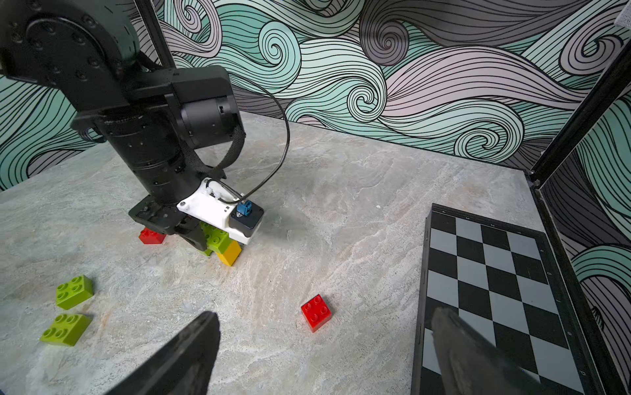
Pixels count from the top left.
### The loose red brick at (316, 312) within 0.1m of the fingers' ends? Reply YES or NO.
NO

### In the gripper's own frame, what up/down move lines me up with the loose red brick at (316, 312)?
down by 0.182m

